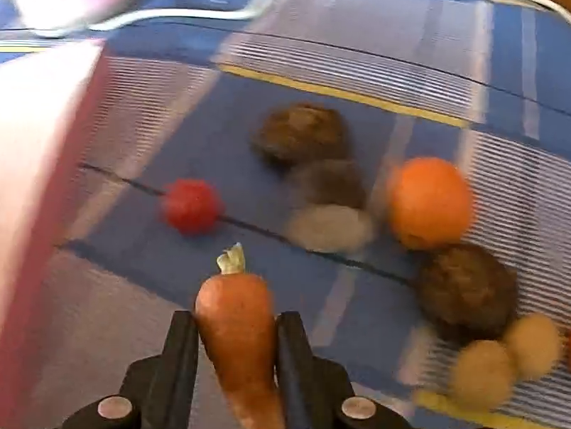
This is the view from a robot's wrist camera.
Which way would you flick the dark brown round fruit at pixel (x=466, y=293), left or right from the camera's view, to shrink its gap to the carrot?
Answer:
left
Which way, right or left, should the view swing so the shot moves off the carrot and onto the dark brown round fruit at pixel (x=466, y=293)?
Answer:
right
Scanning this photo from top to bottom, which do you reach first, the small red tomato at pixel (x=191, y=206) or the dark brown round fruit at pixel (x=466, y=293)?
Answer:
the small red tomato
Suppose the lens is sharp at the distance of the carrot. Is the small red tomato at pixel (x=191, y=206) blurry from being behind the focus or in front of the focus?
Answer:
behind the focus
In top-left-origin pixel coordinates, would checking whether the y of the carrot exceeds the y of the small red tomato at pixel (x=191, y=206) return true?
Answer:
yes
